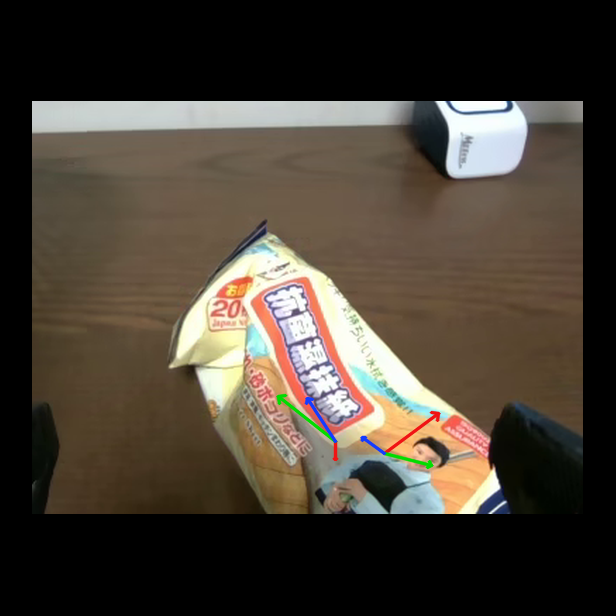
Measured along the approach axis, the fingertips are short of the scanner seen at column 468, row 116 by thirty-nine centimetres.
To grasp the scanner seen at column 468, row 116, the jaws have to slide right.
